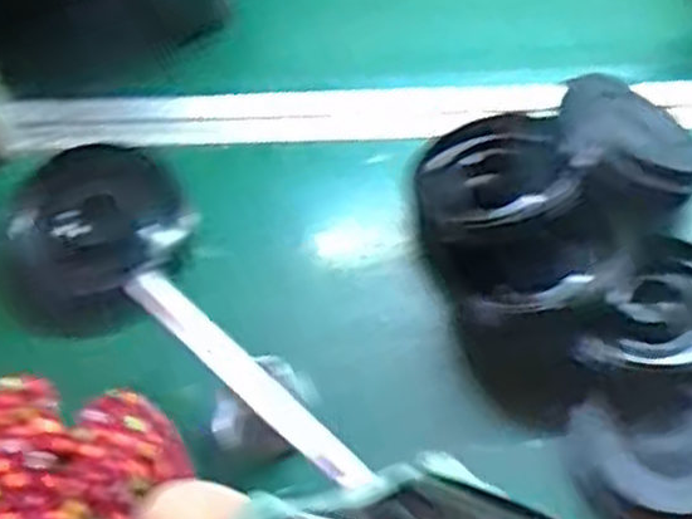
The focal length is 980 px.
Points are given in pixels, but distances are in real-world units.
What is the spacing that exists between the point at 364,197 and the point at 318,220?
3.7cm

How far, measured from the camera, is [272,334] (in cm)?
69.4

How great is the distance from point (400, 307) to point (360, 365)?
49 mm

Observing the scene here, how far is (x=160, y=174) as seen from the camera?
74.2cm

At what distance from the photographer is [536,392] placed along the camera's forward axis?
0.632 meters

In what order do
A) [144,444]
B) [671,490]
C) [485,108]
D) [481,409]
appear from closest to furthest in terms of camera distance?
[144,444]
[671,490]
[481,409]
[485,108]

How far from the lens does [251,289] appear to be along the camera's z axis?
2.328 ft

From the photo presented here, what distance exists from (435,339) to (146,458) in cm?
31.7

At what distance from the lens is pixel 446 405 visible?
0.653 meters

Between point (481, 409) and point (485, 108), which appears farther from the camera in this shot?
point (485, 108)

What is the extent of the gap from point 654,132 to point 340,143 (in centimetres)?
23.4

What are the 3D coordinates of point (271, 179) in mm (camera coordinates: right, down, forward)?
(-54, -59, 753)

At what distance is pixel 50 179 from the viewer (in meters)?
0.728

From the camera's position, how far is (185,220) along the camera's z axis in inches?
28.72

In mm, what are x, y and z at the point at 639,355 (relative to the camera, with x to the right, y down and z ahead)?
(190, 62, 617)

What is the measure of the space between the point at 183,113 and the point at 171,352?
198mm

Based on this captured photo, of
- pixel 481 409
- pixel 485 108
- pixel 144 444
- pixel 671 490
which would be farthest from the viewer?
pixel 485 108

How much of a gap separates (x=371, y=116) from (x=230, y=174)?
114mm

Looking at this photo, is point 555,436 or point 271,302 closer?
point 555,436

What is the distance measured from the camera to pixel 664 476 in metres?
0.591

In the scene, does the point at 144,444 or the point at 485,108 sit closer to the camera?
the point at 144,444

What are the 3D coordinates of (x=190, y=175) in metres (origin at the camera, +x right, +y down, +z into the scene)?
(-0.113, -0.061, 0.756)

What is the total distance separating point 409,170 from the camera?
732mm
